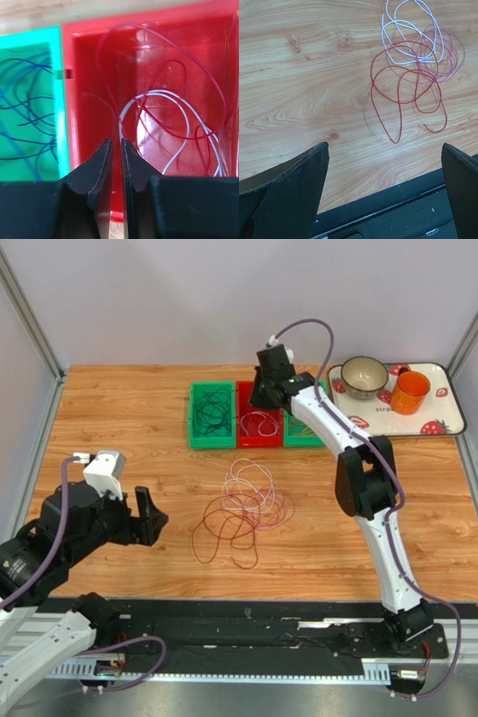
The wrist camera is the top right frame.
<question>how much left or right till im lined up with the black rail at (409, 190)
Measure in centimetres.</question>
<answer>Just about 4.5 centimetres to the right.</answer>
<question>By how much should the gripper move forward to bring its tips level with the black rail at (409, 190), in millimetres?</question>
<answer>75 millimetres forward.</answer>
